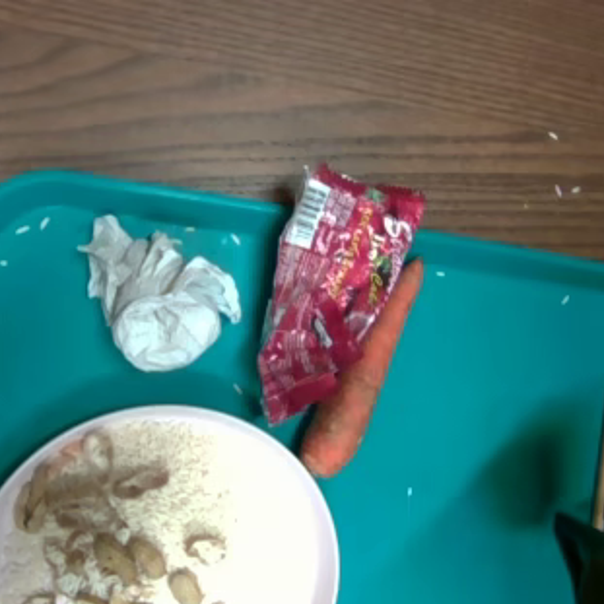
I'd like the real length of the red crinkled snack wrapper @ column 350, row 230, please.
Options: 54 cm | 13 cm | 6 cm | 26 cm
13 cm
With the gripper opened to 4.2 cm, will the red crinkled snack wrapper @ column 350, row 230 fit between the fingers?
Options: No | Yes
No
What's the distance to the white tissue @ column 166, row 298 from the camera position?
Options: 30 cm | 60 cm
30 cm
